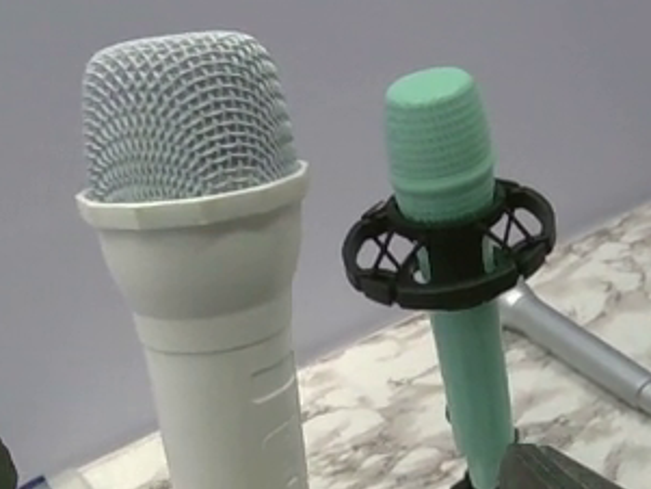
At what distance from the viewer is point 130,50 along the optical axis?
17.0cm

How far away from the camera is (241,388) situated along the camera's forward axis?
0.185m

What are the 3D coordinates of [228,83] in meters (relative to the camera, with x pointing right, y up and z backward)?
(-0.019, 0.031, -0.169)

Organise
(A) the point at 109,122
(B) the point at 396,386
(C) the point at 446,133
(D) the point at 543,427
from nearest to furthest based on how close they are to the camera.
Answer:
(A) the point at 109,122, (C) the point at 446,133, (D) the point at 543,427, (B) the point at 396,386

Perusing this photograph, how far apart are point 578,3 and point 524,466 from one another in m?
0.806

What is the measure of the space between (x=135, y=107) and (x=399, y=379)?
0.658 metres

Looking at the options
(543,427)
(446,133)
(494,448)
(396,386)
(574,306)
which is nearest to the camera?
(446,133)

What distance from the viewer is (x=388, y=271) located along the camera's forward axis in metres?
0.375

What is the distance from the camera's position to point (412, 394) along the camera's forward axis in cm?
77.3

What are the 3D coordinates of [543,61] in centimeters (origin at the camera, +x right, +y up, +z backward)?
(21.4, 17.6, -86.9)

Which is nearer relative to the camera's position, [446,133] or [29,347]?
[446,133]

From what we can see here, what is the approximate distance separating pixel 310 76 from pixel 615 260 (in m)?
0.377

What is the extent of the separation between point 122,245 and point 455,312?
24.4 centimetres

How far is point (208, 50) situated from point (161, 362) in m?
0.067

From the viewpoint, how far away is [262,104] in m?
0.175

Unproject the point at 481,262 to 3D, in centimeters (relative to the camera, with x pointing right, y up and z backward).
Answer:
(6.7, -0.9, -37.3)

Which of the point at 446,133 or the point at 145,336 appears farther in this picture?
the point at 446,133

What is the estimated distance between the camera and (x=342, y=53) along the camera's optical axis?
2.527 ft

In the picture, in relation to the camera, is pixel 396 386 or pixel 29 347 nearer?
pixel 29 347

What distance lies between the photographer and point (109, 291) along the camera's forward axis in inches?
29.43

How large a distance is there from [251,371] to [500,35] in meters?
0.711

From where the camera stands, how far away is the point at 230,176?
0.557ft

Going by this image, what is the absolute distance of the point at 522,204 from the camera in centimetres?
40.2
